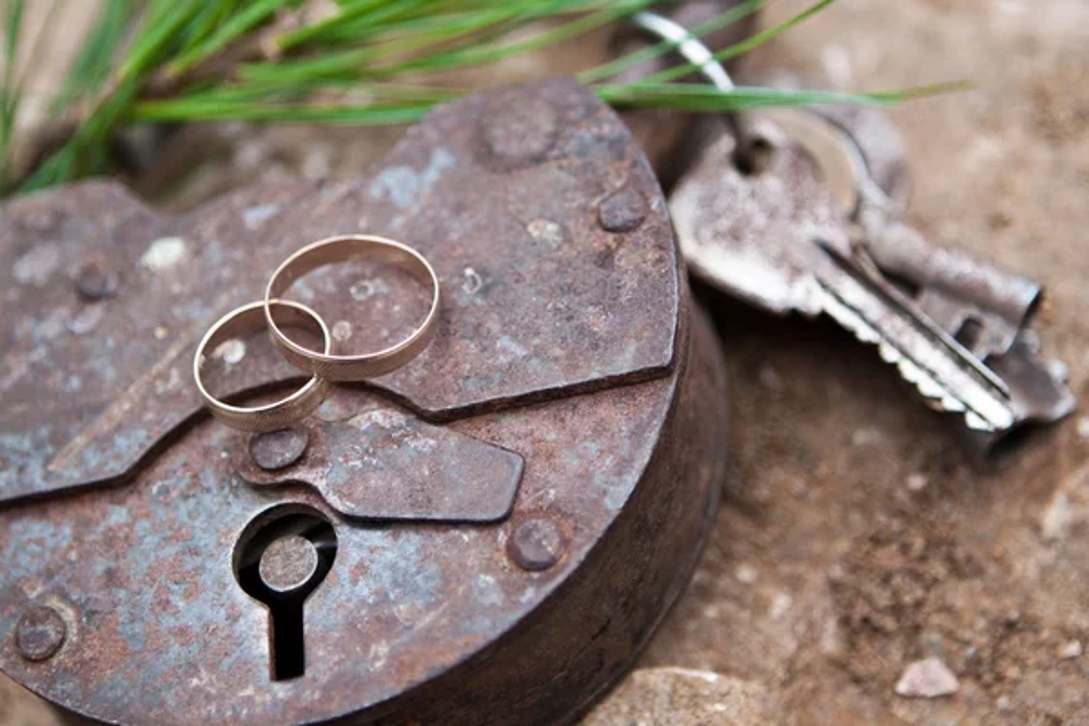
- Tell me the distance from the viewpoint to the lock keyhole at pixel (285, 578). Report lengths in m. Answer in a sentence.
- The lock keyhole at pixel (285, 578) sits 0.202 meters from the camera.
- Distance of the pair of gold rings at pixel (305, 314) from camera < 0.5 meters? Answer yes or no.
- yes
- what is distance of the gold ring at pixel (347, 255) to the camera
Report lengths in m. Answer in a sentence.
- The camera sees the gold ring at pixel (347, 255) at a depth of 0.221 meters.
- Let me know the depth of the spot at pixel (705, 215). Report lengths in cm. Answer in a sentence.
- From the lens, the spot at pixel (705, 215) is about 24.9 centimeters away.
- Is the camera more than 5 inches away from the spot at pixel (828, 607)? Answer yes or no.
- yes
